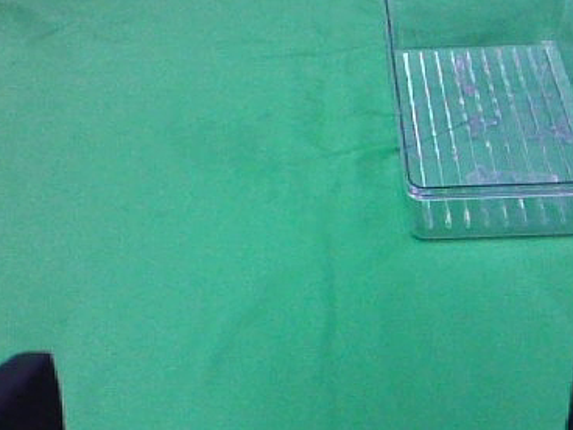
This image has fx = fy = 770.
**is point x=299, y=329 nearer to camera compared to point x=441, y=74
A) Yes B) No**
A)

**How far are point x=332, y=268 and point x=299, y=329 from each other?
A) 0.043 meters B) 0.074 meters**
A)

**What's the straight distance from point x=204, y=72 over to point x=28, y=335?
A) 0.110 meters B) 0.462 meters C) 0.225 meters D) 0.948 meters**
C)

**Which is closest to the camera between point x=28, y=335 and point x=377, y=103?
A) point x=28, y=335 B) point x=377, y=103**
A)

